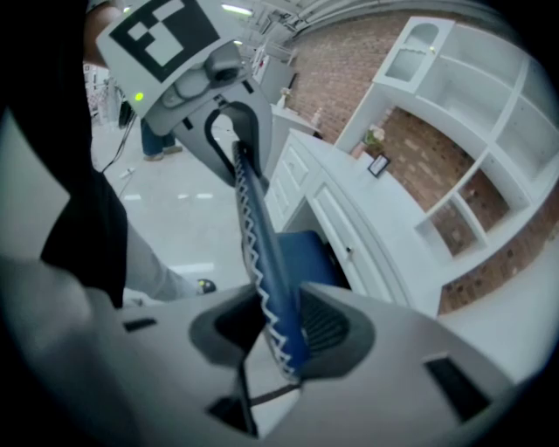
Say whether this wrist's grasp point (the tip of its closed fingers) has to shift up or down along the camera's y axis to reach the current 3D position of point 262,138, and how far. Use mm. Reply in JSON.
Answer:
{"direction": "up", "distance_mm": 147}

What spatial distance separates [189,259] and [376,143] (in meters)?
1.539

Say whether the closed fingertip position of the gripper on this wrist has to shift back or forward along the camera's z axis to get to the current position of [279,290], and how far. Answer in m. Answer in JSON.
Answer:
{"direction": "back", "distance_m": 0.022}

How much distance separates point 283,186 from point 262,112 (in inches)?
25.85

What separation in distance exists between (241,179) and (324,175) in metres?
0.411

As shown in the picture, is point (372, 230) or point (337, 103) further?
point (337, 103)

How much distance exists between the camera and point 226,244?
885mm

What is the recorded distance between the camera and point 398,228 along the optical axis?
0.385m

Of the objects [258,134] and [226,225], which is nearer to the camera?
[258,134]

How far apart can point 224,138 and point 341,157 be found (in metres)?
2.067

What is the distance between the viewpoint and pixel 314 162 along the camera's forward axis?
0.517 metres

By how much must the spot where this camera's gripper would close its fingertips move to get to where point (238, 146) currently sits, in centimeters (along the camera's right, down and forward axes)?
(-5.5, -15.3, 5.0)

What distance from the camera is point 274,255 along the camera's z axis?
0.321ft

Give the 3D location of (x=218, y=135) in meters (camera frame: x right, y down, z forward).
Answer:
(-1.122, -1.456, 1.883)

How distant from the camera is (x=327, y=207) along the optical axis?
46.0cm

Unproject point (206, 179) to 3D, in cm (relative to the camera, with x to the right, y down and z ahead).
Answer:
(-79.4, -41.9, 119.4)

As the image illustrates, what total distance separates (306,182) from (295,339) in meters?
0.569

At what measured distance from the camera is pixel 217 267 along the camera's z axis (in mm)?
764

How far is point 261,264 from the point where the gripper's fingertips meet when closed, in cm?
2.6

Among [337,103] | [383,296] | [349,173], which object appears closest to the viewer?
[383,296]

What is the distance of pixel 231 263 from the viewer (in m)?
0.817

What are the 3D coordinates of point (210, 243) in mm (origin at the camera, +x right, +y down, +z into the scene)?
(-522, 163, 842)

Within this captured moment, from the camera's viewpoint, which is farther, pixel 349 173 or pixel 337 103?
pixel 337 103

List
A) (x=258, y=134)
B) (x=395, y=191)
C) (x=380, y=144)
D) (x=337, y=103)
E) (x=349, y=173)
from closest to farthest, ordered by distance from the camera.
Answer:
(x=258, y=134), (x=349, y=173), (x=395, y=191), (x=380, y=144), (x=337, y=103)

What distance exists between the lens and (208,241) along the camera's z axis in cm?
84.3

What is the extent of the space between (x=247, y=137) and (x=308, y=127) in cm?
141.4

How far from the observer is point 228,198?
1.156 metres
